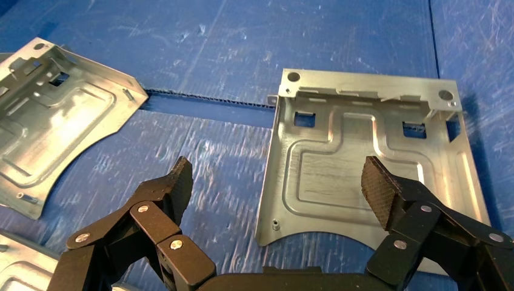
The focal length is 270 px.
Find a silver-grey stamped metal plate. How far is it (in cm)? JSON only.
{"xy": [365, 109], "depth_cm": 17.9}
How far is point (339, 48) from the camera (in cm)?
21.5
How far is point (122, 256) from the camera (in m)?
0.095
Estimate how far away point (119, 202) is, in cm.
16.4
